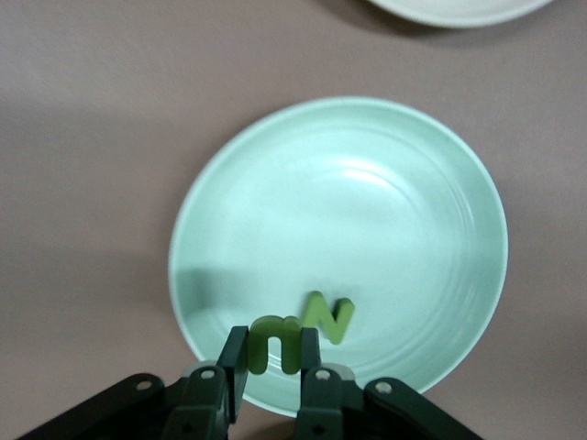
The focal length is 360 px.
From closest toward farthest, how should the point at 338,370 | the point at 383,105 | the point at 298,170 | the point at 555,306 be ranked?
the point at 338,370, the point at 383,105, the point at 298,170, the point at 555,306

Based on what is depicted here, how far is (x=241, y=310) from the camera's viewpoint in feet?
0.751

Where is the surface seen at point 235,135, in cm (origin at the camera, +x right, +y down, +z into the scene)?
(-3.6, -5.2, 20.9)

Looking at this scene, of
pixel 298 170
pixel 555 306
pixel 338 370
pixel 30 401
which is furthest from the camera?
pixel 555 306

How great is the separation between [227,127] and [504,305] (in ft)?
0.758

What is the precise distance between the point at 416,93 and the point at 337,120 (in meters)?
0.060

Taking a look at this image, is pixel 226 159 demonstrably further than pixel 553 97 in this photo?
No

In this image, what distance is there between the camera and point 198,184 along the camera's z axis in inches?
7.49

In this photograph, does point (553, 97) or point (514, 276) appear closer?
point (553, 97)

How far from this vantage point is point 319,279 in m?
0.231

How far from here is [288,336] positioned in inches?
5.65

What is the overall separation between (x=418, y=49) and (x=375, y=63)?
27 mm

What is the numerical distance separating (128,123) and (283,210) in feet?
0.334

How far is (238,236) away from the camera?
0.217 meters

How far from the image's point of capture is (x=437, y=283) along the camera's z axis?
0.239 m

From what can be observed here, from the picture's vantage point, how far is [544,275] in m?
0.256

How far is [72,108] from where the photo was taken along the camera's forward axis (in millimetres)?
196

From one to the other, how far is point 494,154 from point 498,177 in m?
0.016

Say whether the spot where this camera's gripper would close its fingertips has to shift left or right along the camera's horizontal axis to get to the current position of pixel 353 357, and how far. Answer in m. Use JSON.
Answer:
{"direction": "right", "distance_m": 0.050}

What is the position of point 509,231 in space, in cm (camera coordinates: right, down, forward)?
(14.7, 0.5, 24.4)

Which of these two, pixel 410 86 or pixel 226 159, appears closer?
pixel 226 159

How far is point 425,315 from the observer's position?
24.3cm

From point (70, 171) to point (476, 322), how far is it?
26.8 cm

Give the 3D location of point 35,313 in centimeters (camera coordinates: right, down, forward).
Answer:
(-16.5, 5.6, 22.3)

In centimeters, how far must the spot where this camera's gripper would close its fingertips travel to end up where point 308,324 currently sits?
6.7

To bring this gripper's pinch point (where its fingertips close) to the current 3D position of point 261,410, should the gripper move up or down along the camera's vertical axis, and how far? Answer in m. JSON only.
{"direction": "down", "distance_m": 0.074}

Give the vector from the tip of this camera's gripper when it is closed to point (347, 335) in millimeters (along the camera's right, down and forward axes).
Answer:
(45, 14, 77)
